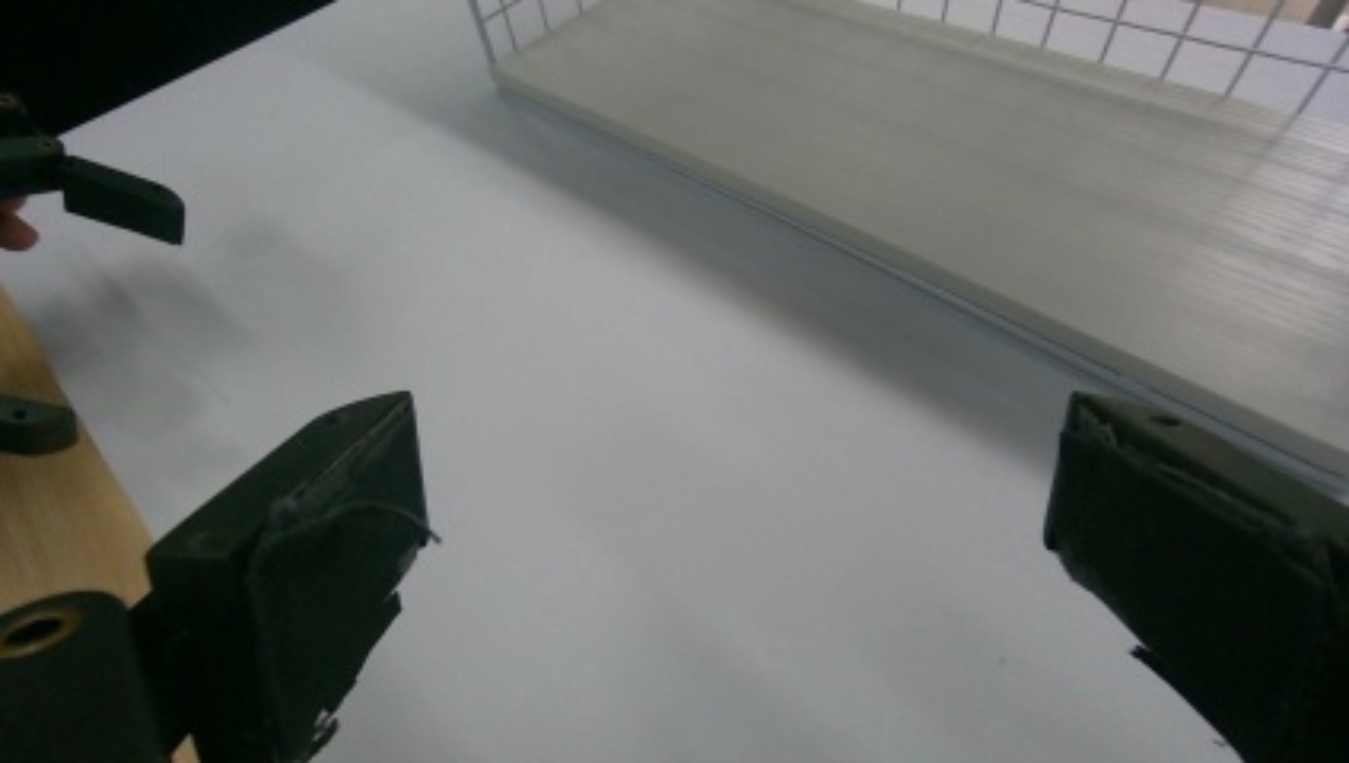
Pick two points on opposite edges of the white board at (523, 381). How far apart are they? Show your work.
Real size ≈ 39.7 cm
Endpoints: (65, 381), (1108, 381)
Size in pixels = 1108 - 65 = 1043 px
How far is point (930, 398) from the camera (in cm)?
23.0
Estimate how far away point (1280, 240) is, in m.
0.233
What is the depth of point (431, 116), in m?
0.371
